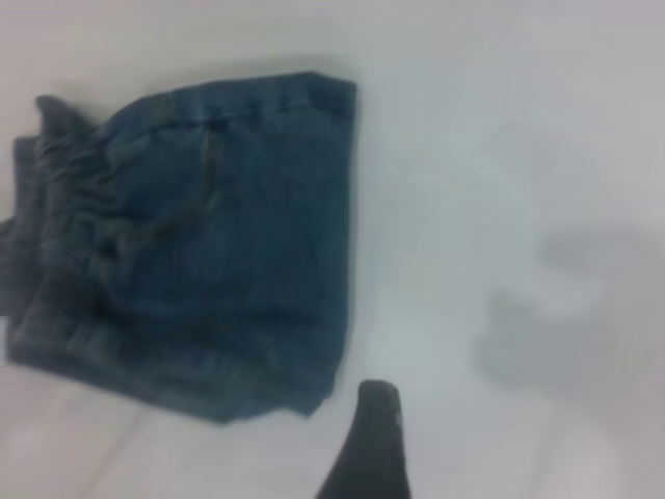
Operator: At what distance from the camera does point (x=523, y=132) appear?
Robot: 43.9 cm
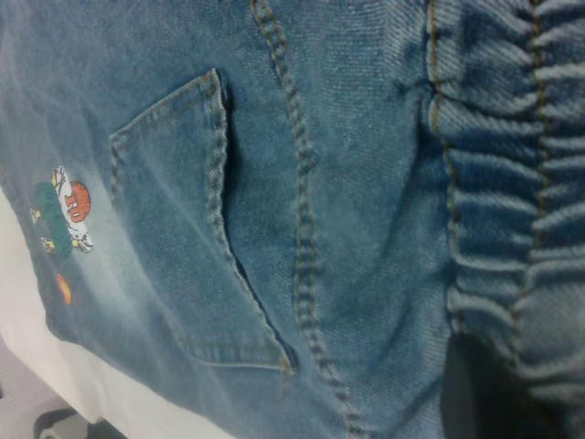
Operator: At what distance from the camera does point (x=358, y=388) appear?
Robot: 16.6 cm
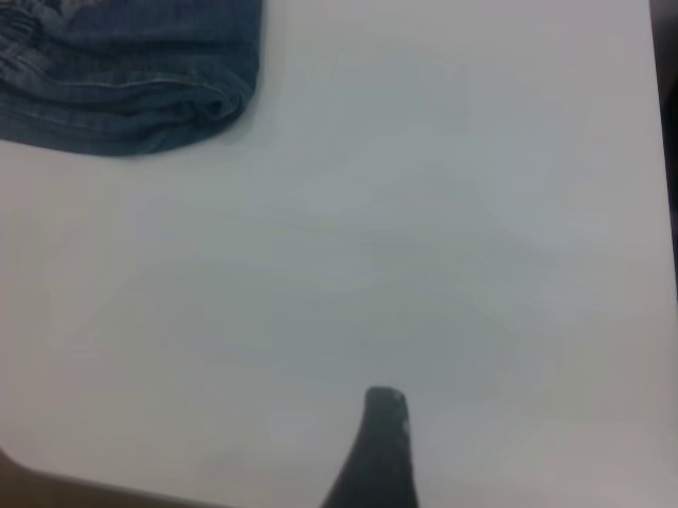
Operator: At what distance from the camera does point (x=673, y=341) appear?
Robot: 44.2 cm
